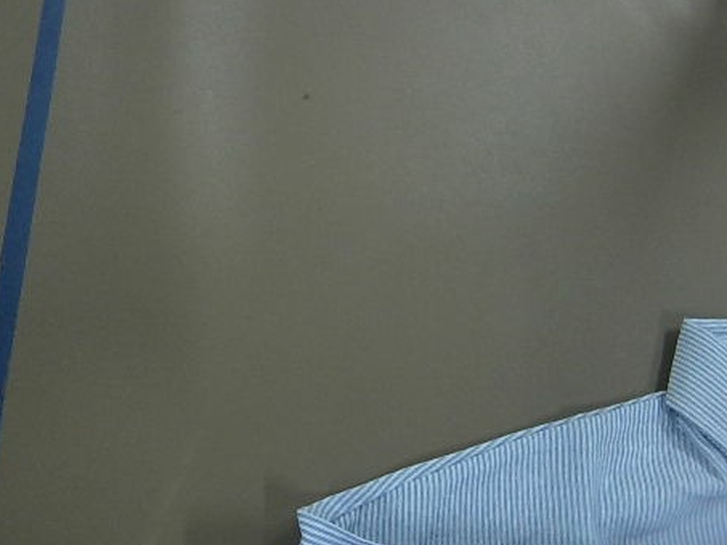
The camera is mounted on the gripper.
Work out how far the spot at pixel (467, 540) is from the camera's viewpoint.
Roughly 30.6 cm.
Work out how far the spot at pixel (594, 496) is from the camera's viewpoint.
Roughly 32.0 cm.
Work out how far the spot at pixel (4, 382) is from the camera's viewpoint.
Roughly 28.9 cm.
